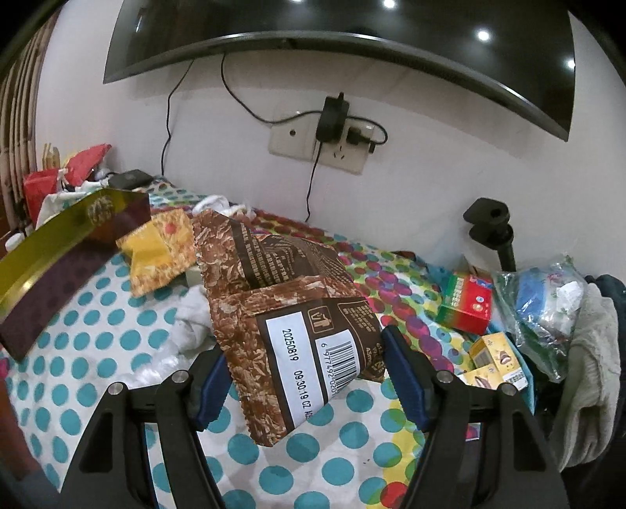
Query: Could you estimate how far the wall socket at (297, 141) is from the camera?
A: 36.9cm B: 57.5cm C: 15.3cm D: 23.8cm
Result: A
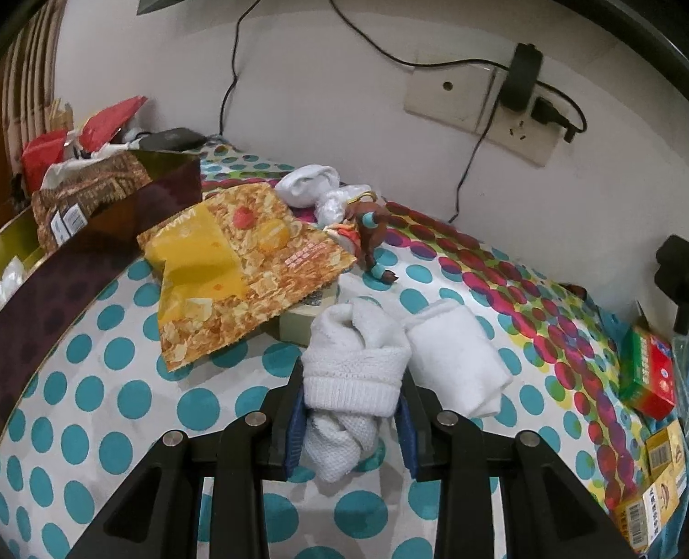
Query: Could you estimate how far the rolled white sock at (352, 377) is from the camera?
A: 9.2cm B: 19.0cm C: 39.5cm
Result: A
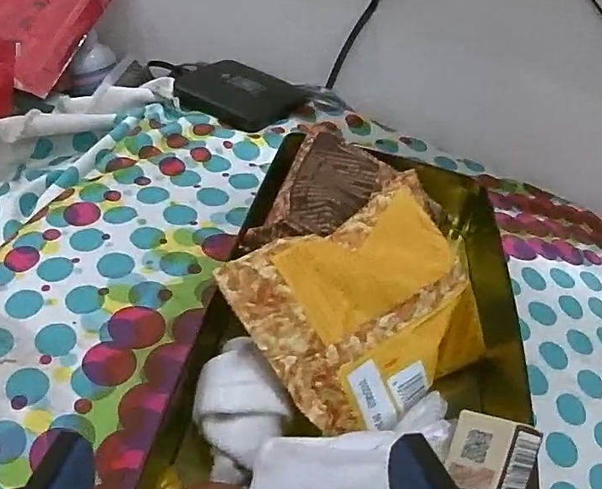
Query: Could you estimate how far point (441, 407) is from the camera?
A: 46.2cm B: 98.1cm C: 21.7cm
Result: C
